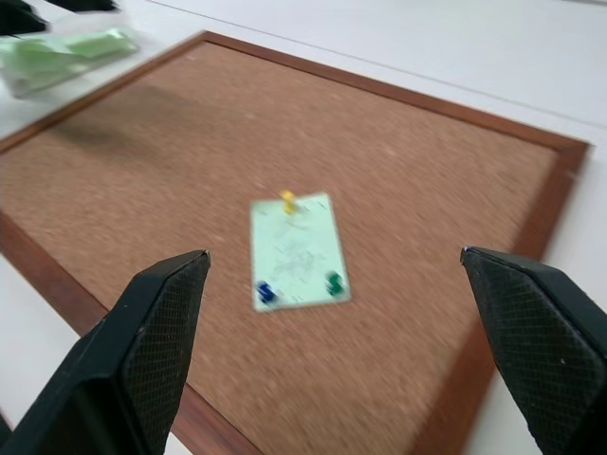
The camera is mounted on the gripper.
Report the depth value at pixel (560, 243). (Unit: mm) 214 mm
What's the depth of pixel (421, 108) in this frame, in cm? 29.7 cm
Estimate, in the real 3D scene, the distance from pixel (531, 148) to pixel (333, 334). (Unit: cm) 19.5 cm
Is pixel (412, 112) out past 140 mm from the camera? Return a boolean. True
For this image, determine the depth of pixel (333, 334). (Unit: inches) 7.2 in
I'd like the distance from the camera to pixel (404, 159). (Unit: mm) 259 mm
